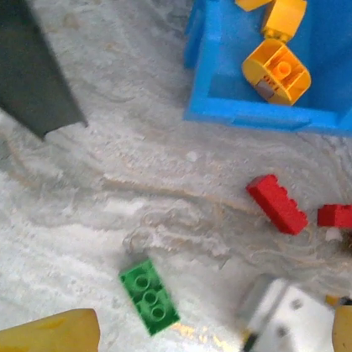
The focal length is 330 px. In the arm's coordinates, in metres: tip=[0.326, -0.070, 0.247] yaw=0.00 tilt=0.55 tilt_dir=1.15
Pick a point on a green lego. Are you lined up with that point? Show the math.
Green lego: pixel (149, 296)
Spot straight below the gripper: (155, 249)
Offset right in the picture: about -0.007 m
Offset up in the picture: about -0.042 m
Picture right, in the arm's axes = (cos(yaw), sin(yaw)) = (cos(0.00), sin(0.00)) = (1.000, 0.000)
Picture up, in the arm's axes = (-sin(yaw), cos(yaw)) = (0.000, 1.000)
Move = offset right * picture right + offset up * picture up = -0.007 * (1.000, 0.000) + (-0.042) * (0.000, 1.000) = (-0.007, -0.042) m
New position = tip + move = (0.326, -0.070) + (-0.007, -0.042) = (0.319, -0.112) m
Distance to move = sqrt((-0.007)^2 + (-0.042)^2) = 0.043 m
Lined up (within 0.02 m)? 0.043 >= 0.02, so no
